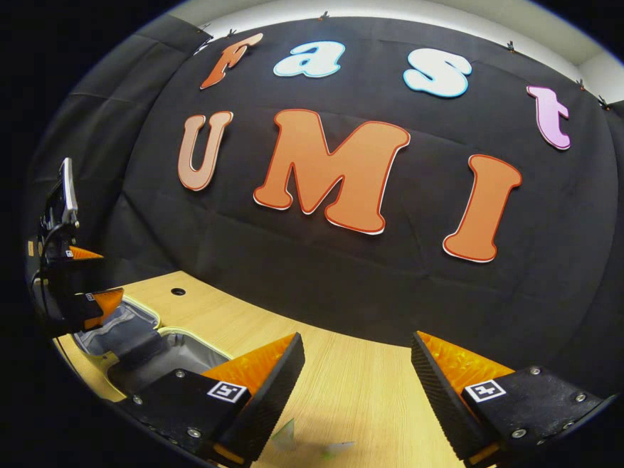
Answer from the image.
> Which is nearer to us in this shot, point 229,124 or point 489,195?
point 489,195
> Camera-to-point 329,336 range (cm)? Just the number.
60.5
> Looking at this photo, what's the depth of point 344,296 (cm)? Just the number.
58.7
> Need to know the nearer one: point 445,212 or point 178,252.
point 445,212
